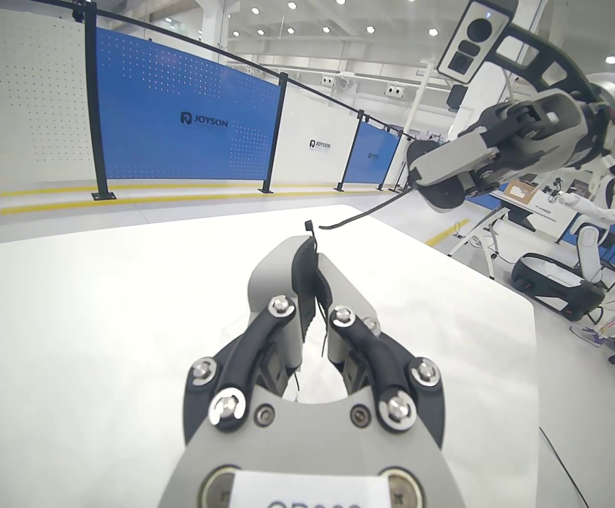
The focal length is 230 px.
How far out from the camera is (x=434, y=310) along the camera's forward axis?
390 mm

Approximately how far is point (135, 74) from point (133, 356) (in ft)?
6.693

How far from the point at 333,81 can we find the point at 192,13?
2920 millimetres

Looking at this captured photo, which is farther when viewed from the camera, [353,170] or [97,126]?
[353,170]

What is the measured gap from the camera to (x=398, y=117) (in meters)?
4.748

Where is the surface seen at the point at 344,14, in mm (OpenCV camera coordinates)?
(584, -4535, 4058)

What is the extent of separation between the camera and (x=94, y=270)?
282mm

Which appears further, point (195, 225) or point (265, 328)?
point (195, 225)

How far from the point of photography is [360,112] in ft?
10.179

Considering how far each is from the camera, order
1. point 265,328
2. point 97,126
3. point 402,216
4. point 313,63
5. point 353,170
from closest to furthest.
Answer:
point 265,328 < point 97,126 < point 402,216 < point 353,170 < point 313,63

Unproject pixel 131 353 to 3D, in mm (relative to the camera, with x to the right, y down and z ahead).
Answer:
(-169, 93, 205)

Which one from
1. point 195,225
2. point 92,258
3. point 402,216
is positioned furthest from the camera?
point 402,216

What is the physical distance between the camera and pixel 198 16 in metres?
3.863

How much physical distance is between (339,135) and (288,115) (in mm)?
869

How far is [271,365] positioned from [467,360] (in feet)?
1.107

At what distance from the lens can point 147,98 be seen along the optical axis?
1531 mm

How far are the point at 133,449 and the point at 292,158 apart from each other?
9.453ft

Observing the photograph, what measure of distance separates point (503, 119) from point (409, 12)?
18.715 feet

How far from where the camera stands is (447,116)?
13.748 ft

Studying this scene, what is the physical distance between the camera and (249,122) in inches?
83.47

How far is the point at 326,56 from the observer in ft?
15.995

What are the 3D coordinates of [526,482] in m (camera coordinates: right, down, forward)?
(0.197, 0.212, 0.178)

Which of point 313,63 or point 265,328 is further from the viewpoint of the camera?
point 313,63
